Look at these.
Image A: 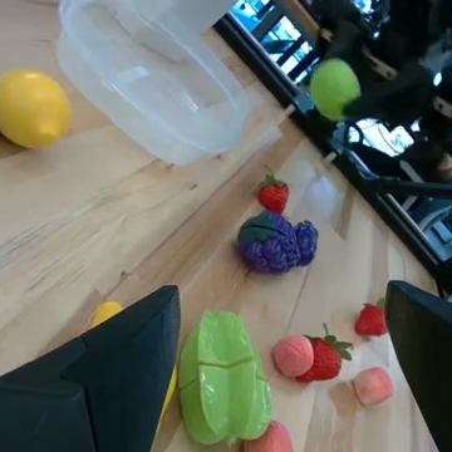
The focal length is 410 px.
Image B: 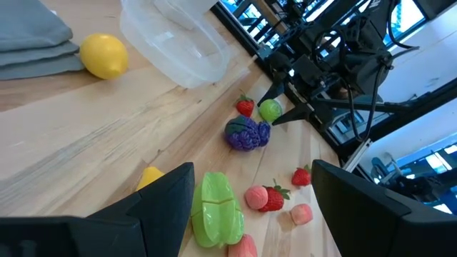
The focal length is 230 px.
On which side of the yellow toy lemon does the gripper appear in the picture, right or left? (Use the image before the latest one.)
Right.
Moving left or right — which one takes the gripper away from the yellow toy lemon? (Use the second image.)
Right.
